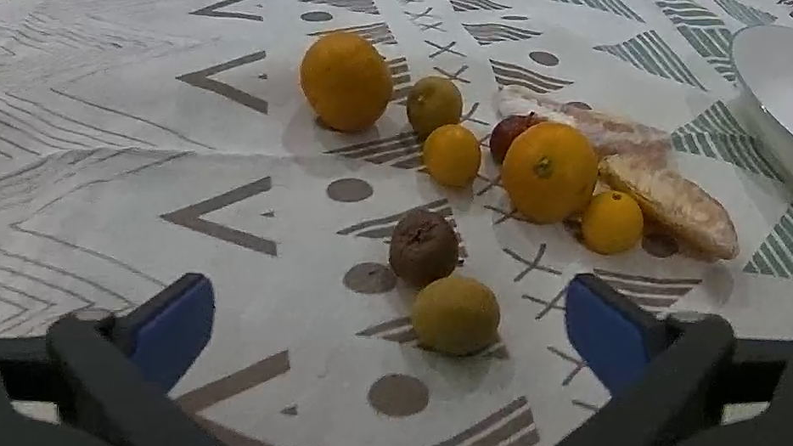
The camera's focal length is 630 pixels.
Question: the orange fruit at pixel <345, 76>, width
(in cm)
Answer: About 3.6 cm, judging by the image.

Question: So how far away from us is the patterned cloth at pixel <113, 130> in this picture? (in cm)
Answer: Close to 25.1 cm.

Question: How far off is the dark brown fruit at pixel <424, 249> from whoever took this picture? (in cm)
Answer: I'd estimate 20.4 cm.

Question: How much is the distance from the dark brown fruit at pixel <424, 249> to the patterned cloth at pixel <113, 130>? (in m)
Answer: Around 0.143 m, point to point.

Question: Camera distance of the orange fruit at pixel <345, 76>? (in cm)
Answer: Maybe 26.0 cm.

